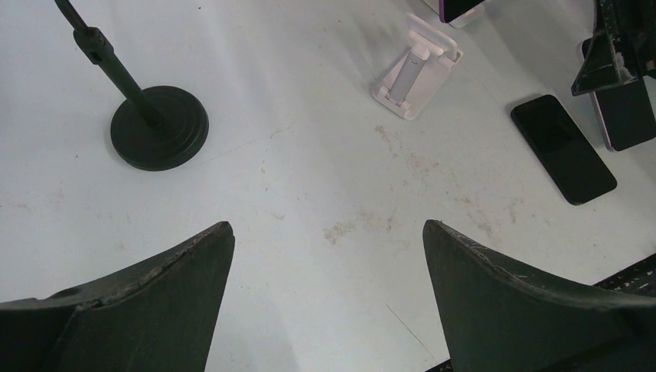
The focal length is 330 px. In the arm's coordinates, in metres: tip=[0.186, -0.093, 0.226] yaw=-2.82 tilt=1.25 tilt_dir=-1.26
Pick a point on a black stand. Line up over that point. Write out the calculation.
Black stand: pixel (160, 124)
Where the gripper would land: (318, 278)
Error right in the picture ≈ -0.191 m
Error up in the picture ≈ 0.174 m
Picture right, in the arm's axes = (cos(yaw), sin(yaw)) = (cos(-2.82), sin(-2.82)) = (-0.949, -0.316)
Picture up, in the arm's axes = (-sin(yaw), cos(yaw)) = (0.316, -0.949)
Move = error right × picture right + error up × picture up = -0.191 × (-0.949, -0.316) + 0.174 × (0.316, -0.949) = (0.236, -0.105) m
New position = tip + move = (0.186, -0.093) + (0.236, -0.105) = (0.422, -0.198) m
Distance to move = √(0.236² + (-0.105)²) = 0.258 m
Lined up before moving (within 0.02 m)? 0.258 ≥ 0.02, so no
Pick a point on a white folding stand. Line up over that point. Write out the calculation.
White folding stand: pixel (404, 92)
Where the gripper would land: (318, 278)
Error right in the picture ≈ 0.101 m
Error up in the picture ≈ 0.216 m
Picture right, in the arm's axes = (cos(yaw), sin(yaw)) = (cos(-2.82), sin(-2.82)) = (-0.949, -0.316)
Picture up, in the arm's axes = (-sin(yaw), cos(yaw)) = (0.316, -0.949)
Move = error right × picture right + error up × picture up = 0.101 × (-0.949, -0.316) + 0.216 × (0.316, -0.949) = (-0.028, -0.237) m
New position = tip + move = (0.186, -0.093) + (-0.028, -0.237) = (0.158, -0.330) m
Distance to move = √((-0.028)² + (-0.237)²) = 0.239 m
Lined up before moving (within 0.02 m)? 0.239 ≥ 0.02, so no
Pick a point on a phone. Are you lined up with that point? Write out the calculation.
Phone: pixel (577, 170)
Where the gripper would land: (318, 278)
Error right in the picture ≈ 0.324 m
Error up in the picture ≈ 0.131 m
Picture right, in the arm's axes = (cos(yaw), sin(yaw)) = (cos(-2.82), sin(-2.82)) = (-0.949, -0.316)
Picture up, in the arm's axes = (-sin(yaw), cos(yaw)) = (0.316, -0.949)
Move = error right × picture right + error up × picture up = 0.324 × (-0.949, -0.316) + 0.131 × (0.316, -0.949) = (-0.266, -0.227) m
New position = tip + move = (0.186, -0.093) + (-0.266, -0.227) = (-0.080, -0.320) m
Distance to move = √((-0.266)² + (-0.227)²) = 0.350 m
Lined up (within 0.02 m)? 0.350 ≥ 0.02, so no
